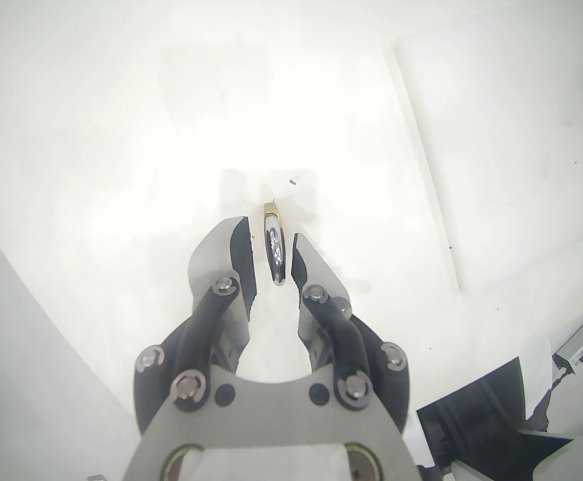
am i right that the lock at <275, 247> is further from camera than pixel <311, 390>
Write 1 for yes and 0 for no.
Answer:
1
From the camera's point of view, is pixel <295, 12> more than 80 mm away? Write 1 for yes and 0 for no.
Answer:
1
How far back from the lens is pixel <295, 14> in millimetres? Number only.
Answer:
135
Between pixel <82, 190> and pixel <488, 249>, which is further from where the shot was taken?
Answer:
pixel <488, 249>
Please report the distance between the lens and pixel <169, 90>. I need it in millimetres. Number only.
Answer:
137
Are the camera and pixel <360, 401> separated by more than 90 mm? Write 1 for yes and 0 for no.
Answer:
0
